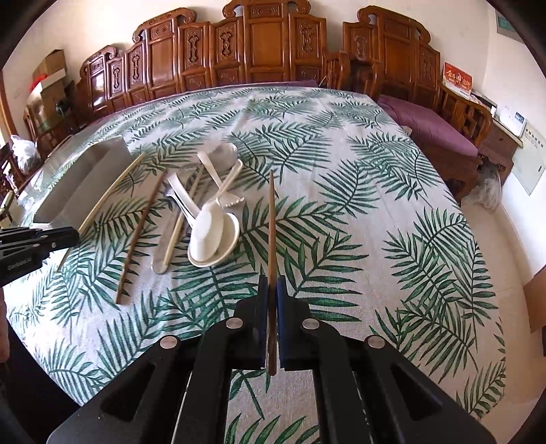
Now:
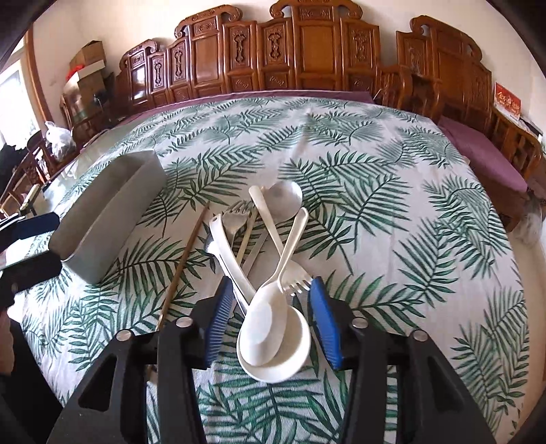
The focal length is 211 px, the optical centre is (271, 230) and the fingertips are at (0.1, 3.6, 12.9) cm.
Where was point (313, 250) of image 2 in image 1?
[246, 186]
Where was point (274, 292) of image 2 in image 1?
[213, 204]
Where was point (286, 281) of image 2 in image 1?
[223, 202]
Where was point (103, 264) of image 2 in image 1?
[82, 229]
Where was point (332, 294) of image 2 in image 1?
[262, 211]
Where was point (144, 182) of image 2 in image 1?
[114, 161]
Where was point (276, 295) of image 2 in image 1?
[215, 206]
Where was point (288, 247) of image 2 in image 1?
[226, 182]
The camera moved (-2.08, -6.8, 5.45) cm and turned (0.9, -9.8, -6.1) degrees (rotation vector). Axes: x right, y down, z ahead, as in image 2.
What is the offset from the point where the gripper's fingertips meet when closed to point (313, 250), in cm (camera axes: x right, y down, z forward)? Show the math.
Same point in image 1: (246, 186)
Lens distortion: small
With the camera's turn undone = (246, 186) rotated by (-0.9, 9.8, 6.1) degrees = (287, 189)
Shift in y = 189 - 250 = -61 px
Pixels from centre = 189 - 230 = -41 px
Depth = (focal length * move down - pixels from centre * move ahead) / shift = (211 * (-6.8) - (-41) * 5.45) / (-61) = (-1434.8 - (-223.45)) / (-61) = -1211.35 / (-61) = 19.9 cm
Right of the camera = (x - centre x) * depth / focal length = (313 - 271) * 19.9 / 211 = 4.0 cm
Down from the camera = (y - centre y) * depth / focal length = (250 - 230) * 19.9 / 211 = 1.9 cm
From the fingertips = (right, down, depth) - fingertips = (4.0, 1.9, 19.9) - (0.1, 3.6, 12.9) = (3.9, -1.7, 7.0) cm
If I closed now, would that point be between the fingertips? no
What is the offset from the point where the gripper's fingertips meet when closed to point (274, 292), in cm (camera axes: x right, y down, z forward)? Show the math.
Same point in image 1: (213, 204)
Lens distortion: small
With the camera's turn undone = (213, 204) rotated by (-0.9, 9.8, 6.1) degrees = (253, 204)
Shift in y = 204 - 292 = -88 px
Pixels from centre = 204 - 230 = -26 px
Depth = (focal length * move down - pixels from centre * move ahead) / shift = (211 * (-6.8) - (-26) * 5.45) / (-88) = (-1434.8 - (-141.7)) / (-88) = -1293.1 / (-88) = 14.7 cm
Right of the camera = (x - centre x) * depth / focal length = (274 - 271) * 14.7 / 211 = 0.2 cm
Down from the camera = (y - centre y) * depth / focal length = (292 - 230) * 14.7 / 211 = 4.3 cm
From the fingertips = (right, down, depth) - fingertips = (0.2, 4.3, 14.7) - (0.1, 3.6, 12.9) = (0.1, 0.7, 1.8) cm
If I closed now, would that point be between the fingertips? no
